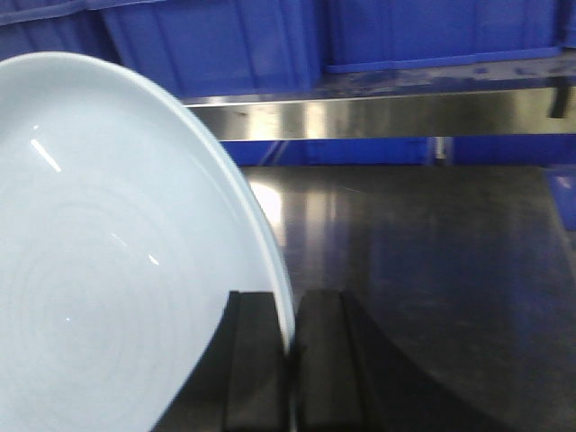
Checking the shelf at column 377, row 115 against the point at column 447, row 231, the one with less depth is the point at column 447, row 231.
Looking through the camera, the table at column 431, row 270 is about 0.438m away.
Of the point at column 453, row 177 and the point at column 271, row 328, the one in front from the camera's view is the point at column 271, row 328.
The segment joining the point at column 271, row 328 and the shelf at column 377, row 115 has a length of 0.558m.
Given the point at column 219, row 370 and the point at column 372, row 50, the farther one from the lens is the point at column 372, row 50.
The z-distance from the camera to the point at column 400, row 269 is 0.446m.
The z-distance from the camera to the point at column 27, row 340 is 0.168m.
